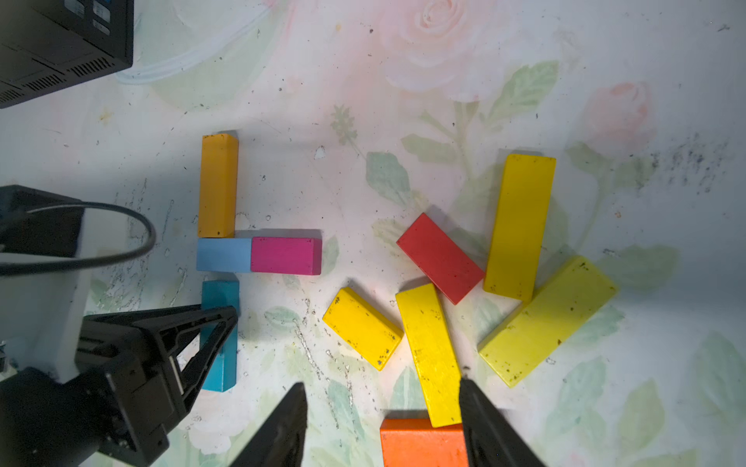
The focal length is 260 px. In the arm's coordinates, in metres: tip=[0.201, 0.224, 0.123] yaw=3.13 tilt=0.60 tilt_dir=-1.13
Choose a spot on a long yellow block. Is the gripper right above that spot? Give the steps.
Long yellow block: pixel (430, 352)
Going straight down, the gripper lands at: (415, 324)
Gap right in the picture ~ 0.011 m
Gap up in the picture ~ -0.018 m
Picture right, in the arm's axes = (cos(yaw), sin(yaw)) = (cos(3.13), sin(3.13)) = (-1.000, 0.012)
Picture up, in the arm's axes = (-sin(yaw), cos(yaw)) = (-0.012, -1.000)
Move = gap right * picture right + gap up * picture up = 0.011 * (-1.000, 0.012) + (-0.018) * (-0.012, -1.000) = (-0.011, 0.018) m
Target = tip + move = (0.201, 0.224) + (-0.011, 0.018) = (0.190, 0.242) m
Length of the move = sqrt((-0.011)**2 + 0.018**2) = 0.021 m
Lined up (within 0.02 m)? 0.021 >= 0.02, so no
